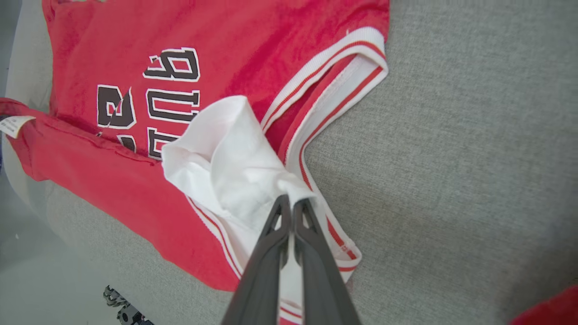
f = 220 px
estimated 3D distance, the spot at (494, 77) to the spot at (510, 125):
29 mm
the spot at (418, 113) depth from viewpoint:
135 mm
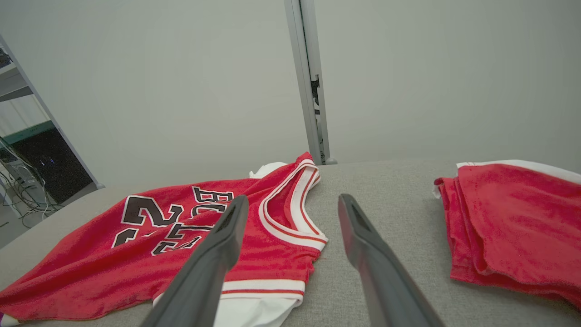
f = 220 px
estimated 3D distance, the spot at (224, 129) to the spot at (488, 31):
745 mm
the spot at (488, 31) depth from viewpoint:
497 mm
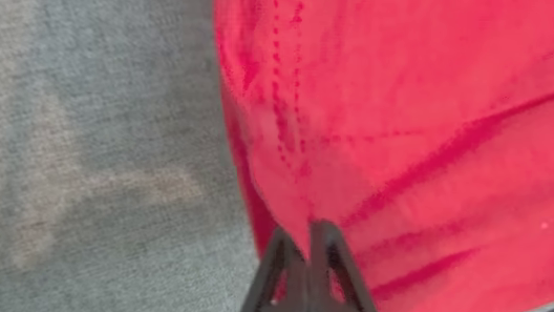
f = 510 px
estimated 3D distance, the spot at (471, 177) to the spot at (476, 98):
24 mm
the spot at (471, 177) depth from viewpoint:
152 mm
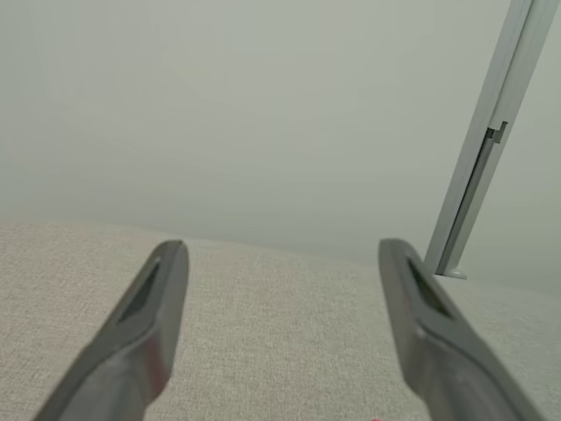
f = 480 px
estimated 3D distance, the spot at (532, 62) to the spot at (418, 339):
746 mm
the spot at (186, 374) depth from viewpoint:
298 mm
